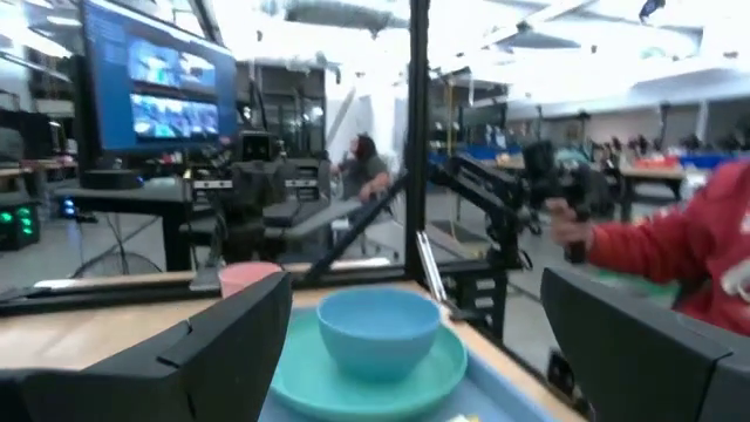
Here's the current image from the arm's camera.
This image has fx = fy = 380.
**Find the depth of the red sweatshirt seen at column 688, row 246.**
It's 62.2 cm away.

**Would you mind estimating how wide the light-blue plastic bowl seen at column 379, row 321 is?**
12.0 cm or so.

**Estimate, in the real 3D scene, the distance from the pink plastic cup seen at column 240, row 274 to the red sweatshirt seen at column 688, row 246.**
Close to 71.2 cm.

